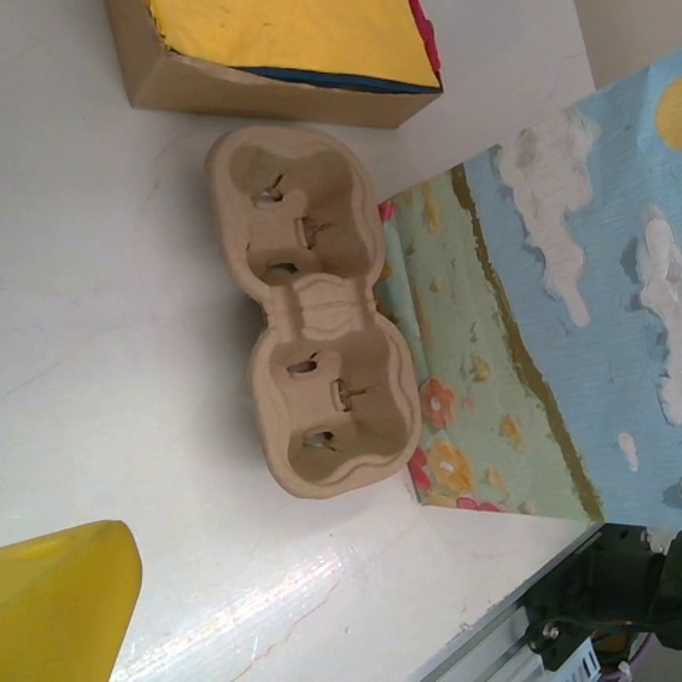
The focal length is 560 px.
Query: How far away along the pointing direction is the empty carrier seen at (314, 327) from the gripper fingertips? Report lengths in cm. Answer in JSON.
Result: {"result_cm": 22}
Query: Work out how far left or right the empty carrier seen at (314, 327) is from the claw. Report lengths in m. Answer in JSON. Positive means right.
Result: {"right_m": -0.06}
